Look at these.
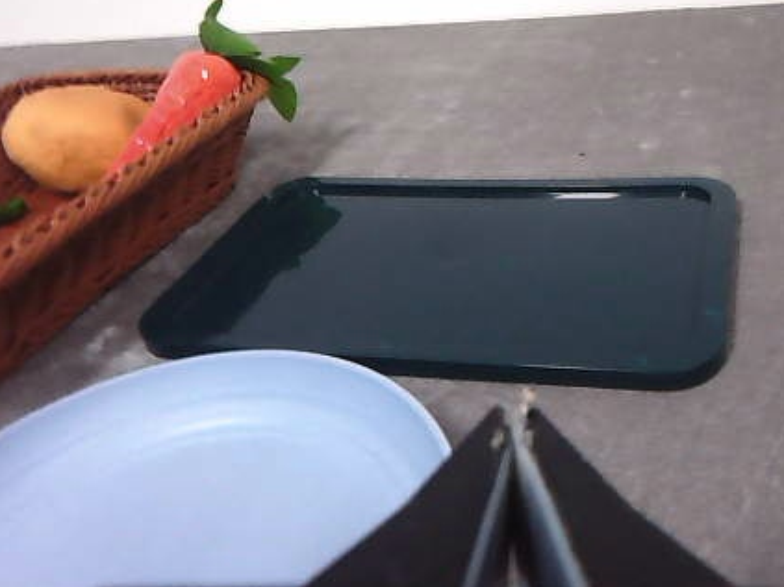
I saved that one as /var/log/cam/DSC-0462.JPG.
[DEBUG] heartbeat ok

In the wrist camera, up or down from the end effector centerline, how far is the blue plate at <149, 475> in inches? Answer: 4.5 down
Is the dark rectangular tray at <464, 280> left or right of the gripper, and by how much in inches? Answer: 0.9 left
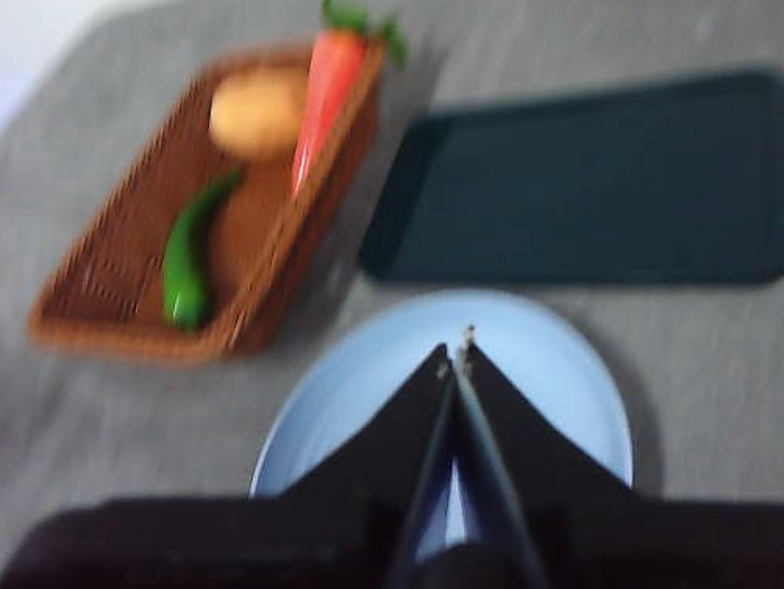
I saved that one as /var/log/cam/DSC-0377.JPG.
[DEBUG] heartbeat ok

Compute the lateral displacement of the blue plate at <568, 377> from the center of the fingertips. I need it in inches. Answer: 2.3 right
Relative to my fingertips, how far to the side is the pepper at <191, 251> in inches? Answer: 7.4 left
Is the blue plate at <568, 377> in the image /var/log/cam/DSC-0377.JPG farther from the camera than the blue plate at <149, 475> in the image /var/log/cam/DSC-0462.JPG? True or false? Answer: True
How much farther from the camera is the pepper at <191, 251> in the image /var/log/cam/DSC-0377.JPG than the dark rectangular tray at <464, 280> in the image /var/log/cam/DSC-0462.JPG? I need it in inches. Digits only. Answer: 4.4
